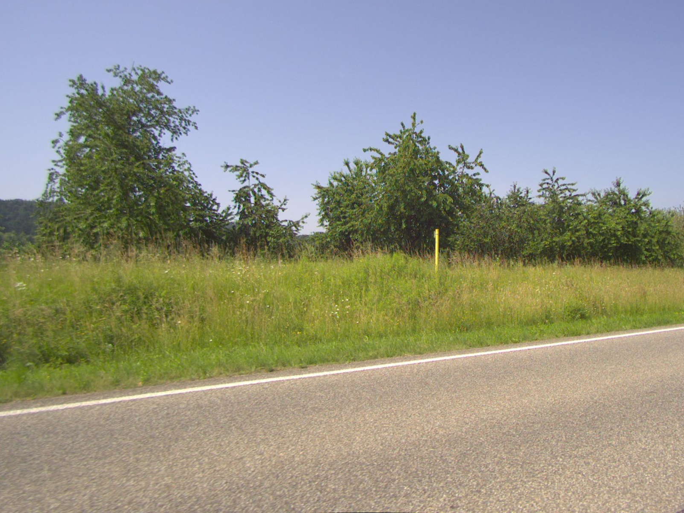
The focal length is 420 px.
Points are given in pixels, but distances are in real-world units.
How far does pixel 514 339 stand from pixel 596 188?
31.7 m

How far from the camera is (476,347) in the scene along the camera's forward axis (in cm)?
700

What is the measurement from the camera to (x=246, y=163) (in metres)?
26.5

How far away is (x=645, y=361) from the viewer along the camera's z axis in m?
6.05

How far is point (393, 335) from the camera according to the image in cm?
750

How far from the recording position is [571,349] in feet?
22.6

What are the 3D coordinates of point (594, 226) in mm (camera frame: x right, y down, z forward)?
(18775, -2127, 30032)

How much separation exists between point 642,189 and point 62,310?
3632 cm

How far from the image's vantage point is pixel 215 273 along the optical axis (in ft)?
31.0

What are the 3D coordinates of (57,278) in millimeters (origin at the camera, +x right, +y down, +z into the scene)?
(-5401, 406, 8447)

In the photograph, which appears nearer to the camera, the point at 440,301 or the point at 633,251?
the point at 440,301

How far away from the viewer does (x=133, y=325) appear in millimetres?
7425

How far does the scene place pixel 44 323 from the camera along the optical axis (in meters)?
6.69

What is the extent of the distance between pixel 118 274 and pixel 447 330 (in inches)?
267

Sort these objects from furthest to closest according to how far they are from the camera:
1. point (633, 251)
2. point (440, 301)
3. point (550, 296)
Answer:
point (633, 251)
point (550, 296)
point (440, 301)

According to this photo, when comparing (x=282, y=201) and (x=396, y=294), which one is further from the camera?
(x=282, y=201)

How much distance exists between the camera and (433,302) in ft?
35.4

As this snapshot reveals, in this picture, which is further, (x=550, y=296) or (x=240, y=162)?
(x=240, y=162)

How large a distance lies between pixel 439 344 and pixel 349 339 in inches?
63.6

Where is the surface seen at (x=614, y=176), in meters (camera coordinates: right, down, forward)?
(21.24, -6.00, 31.47)

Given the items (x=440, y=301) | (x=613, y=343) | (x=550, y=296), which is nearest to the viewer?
(x=613, y=343)

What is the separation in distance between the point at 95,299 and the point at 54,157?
20961 millimetres

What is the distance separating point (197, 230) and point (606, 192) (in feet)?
104
